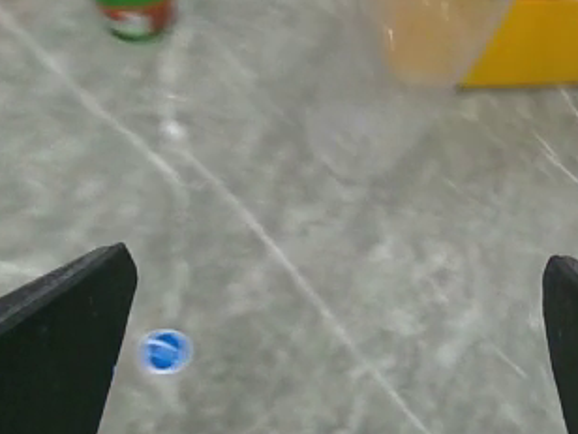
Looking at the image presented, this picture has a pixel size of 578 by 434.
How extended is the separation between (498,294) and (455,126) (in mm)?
148

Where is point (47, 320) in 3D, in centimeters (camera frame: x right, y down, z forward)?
(-3.6, 1.5, 11.6)

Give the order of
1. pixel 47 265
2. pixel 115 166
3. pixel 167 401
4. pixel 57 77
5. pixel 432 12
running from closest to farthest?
pixel 432 12
pixel 167 401
pixel 47 265
pixel 115 166
pixel 57 77

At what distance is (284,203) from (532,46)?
0.740 feet

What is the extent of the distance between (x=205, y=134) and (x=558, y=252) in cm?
27.9

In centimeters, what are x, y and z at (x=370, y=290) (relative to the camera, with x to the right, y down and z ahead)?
(5.7, 5.0, 50.5)

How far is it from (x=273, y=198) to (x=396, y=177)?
96 millimetres

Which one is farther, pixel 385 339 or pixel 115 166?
pixel 115 166

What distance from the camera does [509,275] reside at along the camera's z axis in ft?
1.686

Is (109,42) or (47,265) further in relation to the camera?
(109,42)

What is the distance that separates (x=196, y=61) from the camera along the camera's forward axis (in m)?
0.607

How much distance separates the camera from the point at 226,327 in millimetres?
488

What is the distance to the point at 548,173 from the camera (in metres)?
0.562

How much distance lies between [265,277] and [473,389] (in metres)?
0.157

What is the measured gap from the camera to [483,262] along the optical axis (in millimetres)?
519

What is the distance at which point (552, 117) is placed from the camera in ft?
1.944

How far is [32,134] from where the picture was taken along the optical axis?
56.2cm

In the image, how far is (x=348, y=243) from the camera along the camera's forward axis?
523mm

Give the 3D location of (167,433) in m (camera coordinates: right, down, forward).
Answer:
(-0.071, 0.128, 0.452)

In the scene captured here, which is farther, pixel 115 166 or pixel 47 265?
pixel 115 166

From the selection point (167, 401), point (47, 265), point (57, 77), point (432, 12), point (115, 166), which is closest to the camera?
point (432, 12)

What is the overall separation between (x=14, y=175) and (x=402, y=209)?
0.280m

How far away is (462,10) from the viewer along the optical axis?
29.1 centimetres
